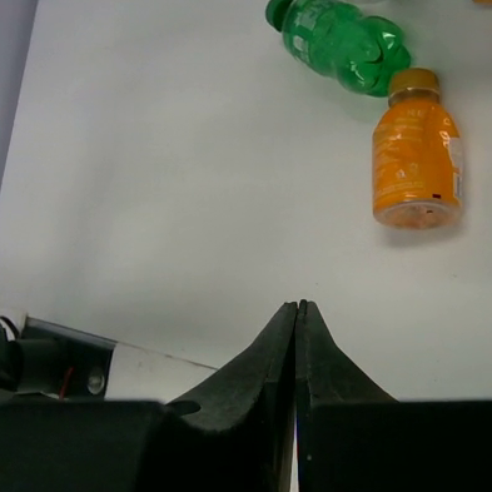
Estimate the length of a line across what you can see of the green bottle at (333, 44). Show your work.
Physical span: about 6.0 cm
Opposite edges: (321, 74), (351, 4)
Span in the image = sqrt((351 - 321)^2 + (74 - 4)^2) = 76 px
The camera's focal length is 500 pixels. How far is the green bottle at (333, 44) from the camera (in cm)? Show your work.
Distance = focal length * physical span / span in the image = 500 * 6.0 / 76 = 39.5 cm
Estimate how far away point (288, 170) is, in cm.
47.3
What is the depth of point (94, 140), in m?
0.660
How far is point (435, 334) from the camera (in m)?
0.373
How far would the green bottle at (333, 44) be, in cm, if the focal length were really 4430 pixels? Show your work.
Distance = focal length * physical span / span in the image = 4430 * 6.0 / 76 = 349.7 cm
